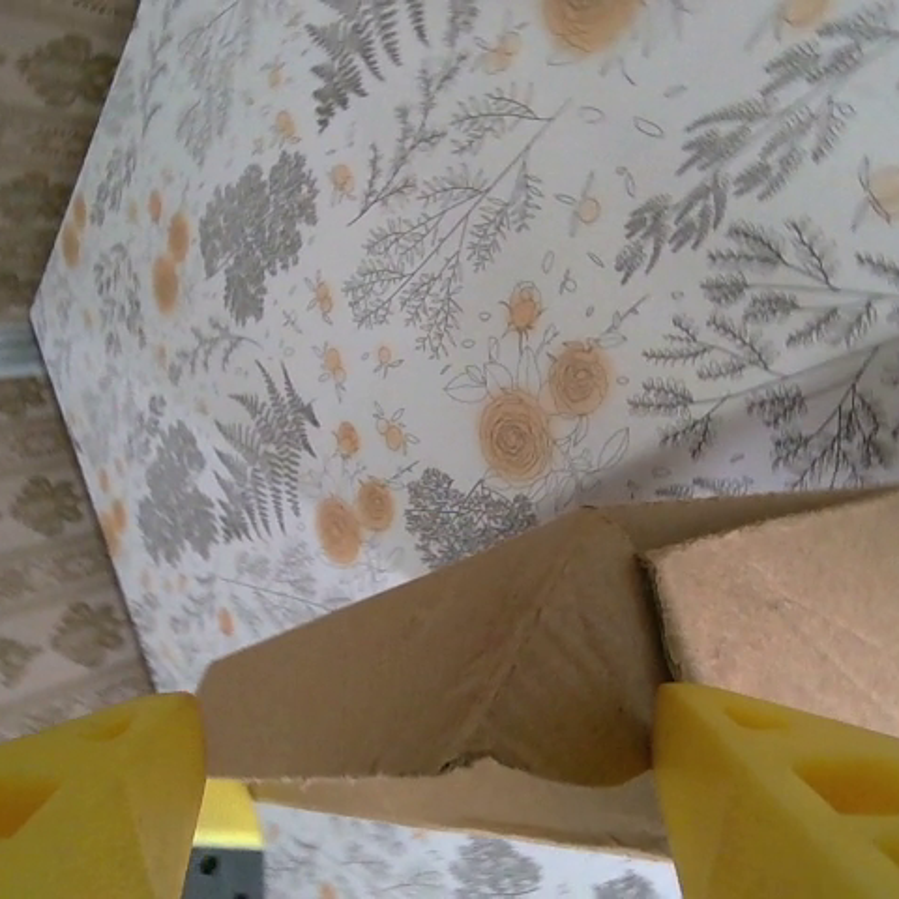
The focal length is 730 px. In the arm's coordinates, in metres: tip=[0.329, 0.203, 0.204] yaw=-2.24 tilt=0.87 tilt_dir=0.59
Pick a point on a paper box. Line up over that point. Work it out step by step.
Paper box: at (478, 697)
Where the gripper would land: (451, 715)
Offset right in the image ≈ 0.002 m
Offset up in the image ≈ 0.002 m
Image right, in the arm's axes = (cos(yaw), sin(yaw)) = (cos(-2.24), sin(-2.24)) = (-0.620, -0.784)
Image up, in the arm's axes = (-sin(yaw), cos(yaw)) = (0.784, -0.620)
Move = offset right · image right + offset up · image up = 0.002 · (-0.620, -0.784) + 0.002 · (0.784, -0.620) = (0.000, -0.003) m
Target = tip + move = (0.329, 0.203) + (0.000, -0.003) = (0.329, 0.200) m
Distance to move = √(0.000² + (-0.003)²) = 0.003 m
Lined up to begin with (within 0.02 m)? 0.003 < 0.02, so yes
